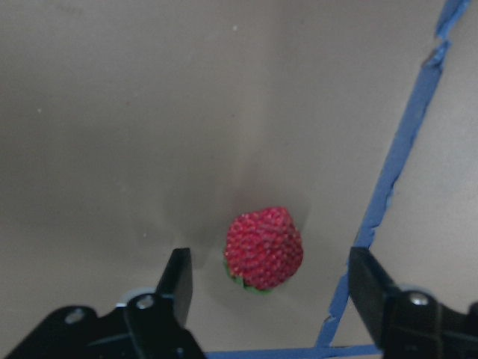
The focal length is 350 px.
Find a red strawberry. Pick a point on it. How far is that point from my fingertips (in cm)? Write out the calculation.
Where the fingertips would meet: pixel (270, 263), depth ≈ 15.9 cm
Red strawberry: pixel (263, 253), depth ≈ 12.9 cm
Ahead = object depth − fingertip depth = 12.9 − 15.9 = -3.0 cm
Right of the fingertips ≈ -0.5 cm
Down from the fingertips ≈ -1.1 cm
Total distance = √(ahead² + right² + down²) = √((-3.0)² + (-0.5)² + (-1.1)²) = 3.2 cm
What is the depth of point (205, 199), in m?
0.142
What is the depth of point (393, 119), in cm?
14.0
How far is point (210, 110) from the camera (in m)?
0.125
